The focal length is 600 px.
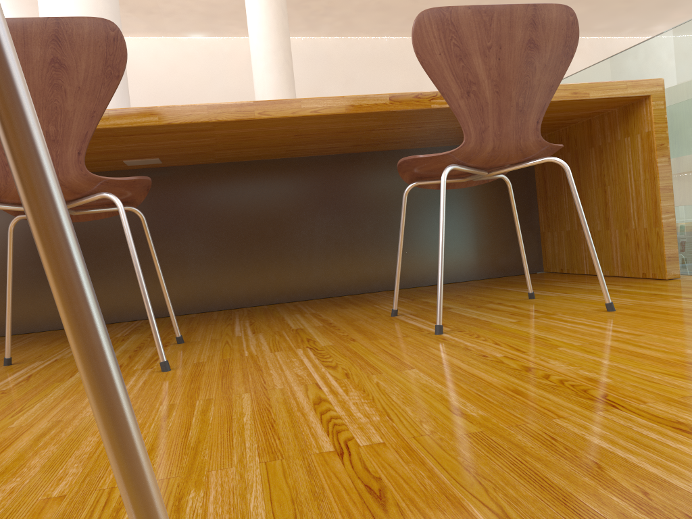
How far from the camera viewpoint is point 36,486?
0.61 metres

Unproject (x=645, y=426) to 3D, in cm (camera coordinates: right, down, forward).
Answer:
(30, 17, 61)

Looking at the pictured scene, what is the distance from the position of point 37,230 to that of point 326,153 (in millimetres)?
2167

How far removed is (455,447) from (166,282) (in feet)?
5.95

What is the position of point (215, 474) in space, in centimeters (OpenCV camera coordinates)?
(-13, 21, 60)

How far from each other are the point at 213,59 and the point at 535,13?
7.01m

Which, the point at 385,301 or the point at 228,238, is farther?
the point at 228,238

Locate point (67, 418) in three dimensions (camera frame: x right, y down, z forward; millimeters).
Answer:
(-407, 233, 877)

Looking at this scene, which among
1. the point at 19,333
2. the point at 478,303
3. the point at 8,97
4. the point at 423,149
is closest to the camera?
the point at 8,97

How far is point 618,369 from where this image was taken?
841 millimetres

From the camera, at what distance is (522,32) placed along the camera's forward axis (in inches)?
51.0

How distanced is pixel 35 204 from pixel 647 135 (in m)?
1.97

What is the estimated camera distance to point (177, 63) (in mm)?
7589

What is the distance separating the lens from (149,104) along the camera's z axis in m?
7.53

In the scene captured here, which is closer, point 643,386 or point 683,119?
point 643,386

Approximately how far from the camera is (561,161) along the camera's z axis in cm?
136

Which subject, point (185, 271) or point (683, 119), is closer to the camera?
point (683, 119)

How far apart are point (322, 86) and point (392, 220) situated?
596cm

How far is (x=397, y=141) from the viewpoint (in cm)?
219

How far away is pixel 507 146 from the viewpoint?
134 cm

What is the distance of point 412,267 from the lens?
2.42 metres

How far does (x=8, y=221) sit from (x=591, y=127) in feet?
6.85

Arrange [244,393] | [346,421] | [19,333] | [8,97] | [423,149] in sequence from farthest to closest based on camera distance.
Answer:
[423,149] > [19,333] > [244,393] > [346,421] > [8,97]
